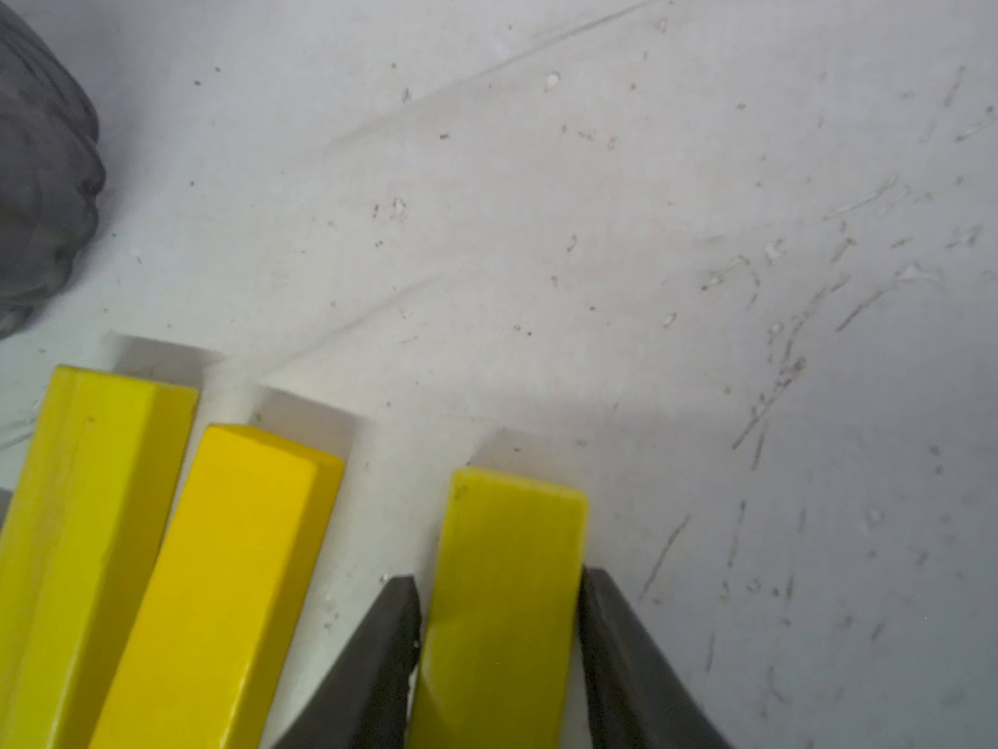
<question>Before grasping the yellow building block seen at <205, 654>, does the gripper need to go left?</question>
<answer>yes</answer>
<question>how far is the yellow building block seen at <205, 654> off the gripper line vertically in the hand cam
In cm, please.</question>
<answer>0.8 centimetres down</answer>
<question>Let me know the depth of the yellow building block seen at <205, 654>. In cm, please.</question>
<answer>9.4 centimetres</answer>
